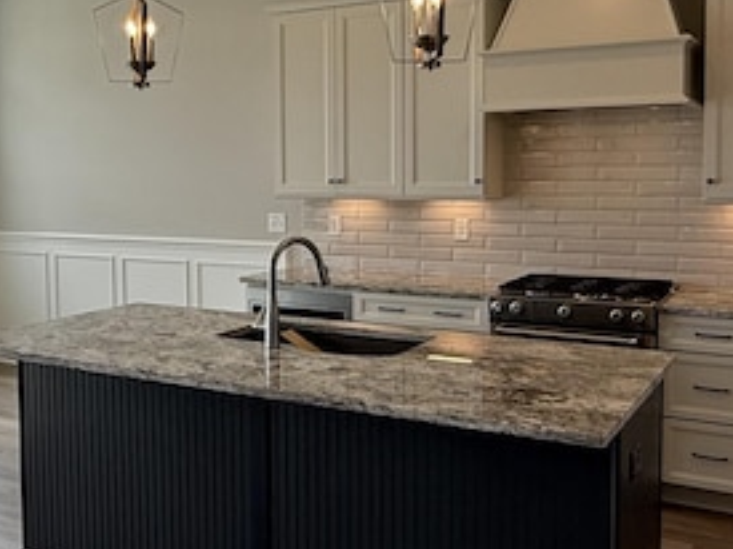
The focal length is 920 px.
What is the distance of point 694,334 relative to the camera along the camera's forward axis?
4075mm

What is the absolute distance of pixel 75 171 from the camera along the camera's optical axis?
649 centimetres

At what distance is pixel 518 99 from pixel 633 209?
0.82 metres

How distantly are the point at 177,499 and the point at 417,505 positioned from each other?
89 centimetres

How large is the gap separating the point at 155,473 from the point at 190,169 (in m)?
3.20

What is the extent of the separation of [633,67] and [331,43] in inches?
63.5

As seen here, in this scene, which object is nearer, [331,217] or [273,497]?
[273,497]

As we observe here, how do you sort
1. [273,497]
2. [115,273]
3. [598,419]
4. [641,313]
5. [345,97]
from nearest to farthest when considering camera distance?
[598,419] → [273,497] → [641,313] → [345,97] → [115,273]

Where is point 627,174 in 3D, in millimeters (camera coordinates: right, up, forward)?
(1278, 505, 4657)

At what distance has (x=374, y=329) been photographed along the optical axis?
10.8 feet

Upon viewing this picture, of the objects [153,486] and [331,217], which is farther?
[331,217]

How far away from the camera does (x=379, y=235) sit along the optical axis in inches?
210

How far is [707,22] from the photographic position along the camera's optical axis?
416 centimetres

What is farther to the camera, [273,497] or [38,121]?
[38,121]

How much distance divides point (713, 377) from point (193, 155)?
11.4 ft

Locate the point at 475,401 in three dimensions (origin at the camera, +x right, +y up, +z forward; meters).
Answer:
(0.27, -0.32, 2.39)

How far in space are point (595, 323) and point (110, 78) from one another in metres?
3.87

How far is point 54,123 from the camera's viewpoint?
6525 mm

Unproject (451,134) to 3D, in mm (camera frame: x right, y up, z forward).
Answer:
(425, 723, 4711)

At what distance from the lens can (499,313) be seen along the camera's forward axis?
4352 mm

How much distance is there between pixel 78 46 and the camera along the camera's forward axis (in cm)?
634

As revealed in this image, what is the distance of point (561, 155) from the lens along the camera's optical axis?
4.81 m

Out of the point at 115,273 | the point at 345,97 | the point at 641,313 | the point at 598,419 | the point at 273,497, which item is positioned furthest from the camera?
the point at 115,273
